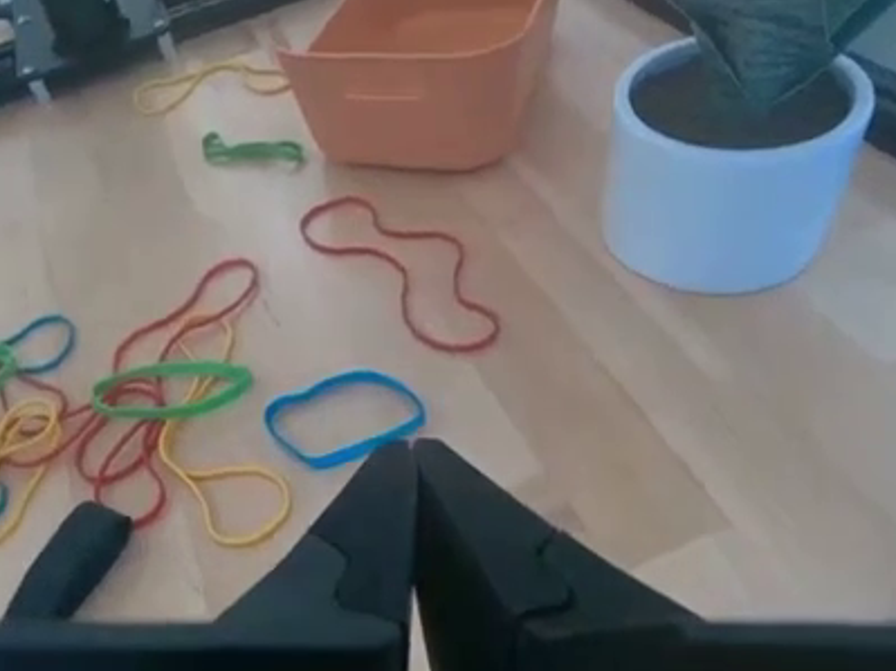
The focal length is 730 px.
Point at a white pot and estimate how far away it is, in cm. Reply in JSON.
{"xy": [717, 214], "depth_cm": 30.0}
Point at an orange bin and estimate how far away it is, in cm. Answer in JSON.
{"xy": [414, 75], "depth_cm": 36.4}
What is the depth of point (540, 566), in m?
0.067
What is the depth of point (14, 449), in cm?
34.2
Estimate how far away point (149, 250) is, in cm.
42.7
